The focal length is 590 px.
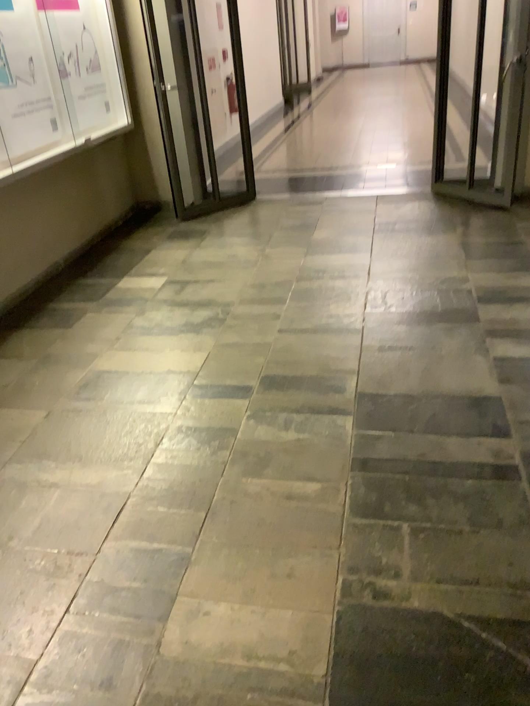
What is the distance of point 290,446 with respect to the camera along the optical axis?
88.5 inches

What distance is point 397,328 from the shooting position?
3.01m

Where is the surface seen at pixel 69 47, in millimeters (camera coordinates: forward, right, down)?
(4223, -1402, -2150)

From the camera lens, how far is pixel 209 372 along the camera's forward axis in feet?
9.20

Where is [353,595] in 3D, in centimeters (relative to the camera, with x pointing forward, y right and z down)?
(163, 25, 70)

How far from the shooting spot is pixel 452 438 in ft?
7.17

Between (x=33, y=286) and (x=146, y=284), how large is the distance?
756 millimetres

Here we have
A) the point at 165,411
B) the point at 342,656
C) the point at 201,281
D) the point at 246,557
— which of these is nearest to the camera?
the point at 342,656

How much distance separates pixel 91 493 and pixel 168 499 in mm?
297

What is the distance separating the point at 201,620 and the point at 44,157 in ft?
11.0

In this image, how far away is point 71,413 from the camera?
8.52ft

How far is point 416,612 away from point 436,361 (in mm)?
1349

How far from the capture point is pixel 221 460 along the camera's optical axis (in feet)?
7.25

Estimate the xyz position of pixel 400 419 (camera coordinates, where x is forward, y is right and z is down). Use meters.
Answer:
(2.33, 0.54, 0.29)

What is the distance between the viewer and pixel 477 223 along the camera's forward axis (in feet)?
14.3

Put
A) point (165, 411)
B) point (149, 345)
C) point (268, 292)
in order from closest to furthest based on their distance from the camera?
point (165, 411) → point (149, 345) → point (268, 292)

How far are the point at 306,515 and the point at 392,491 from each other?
31 centimetres

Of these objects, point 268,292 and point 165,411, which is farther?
point 268,292

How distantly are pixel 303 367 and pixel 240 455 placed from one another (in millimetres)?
677

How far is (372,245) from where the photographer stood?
4.12m

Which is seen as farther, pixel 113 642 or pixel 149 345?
pixel 149 345

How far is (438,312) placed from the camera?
3.14m

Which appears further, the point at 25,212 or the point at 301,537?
the point at 25,212
